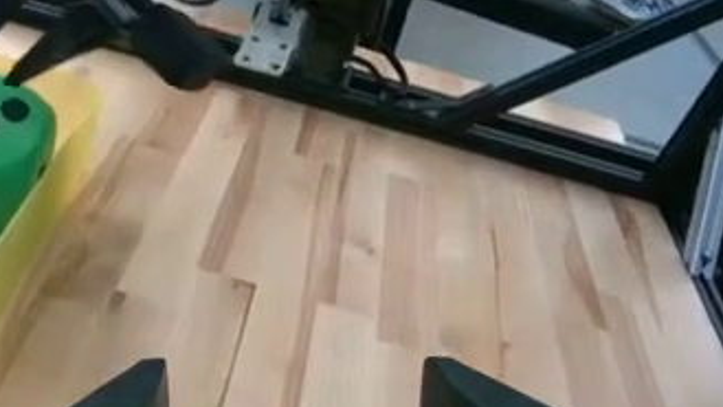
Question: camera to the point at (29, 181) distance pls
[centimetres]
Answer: 41.5

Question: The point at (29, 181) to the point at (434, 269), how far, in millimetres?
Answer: 302

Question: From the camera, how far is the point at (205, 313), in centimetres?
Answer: 44.3

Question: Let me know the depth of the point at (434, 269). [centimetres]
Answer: 55.9

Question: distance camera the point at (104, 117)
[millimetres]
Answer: 589

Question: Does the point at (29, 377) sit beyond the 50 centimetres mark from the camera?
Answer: No

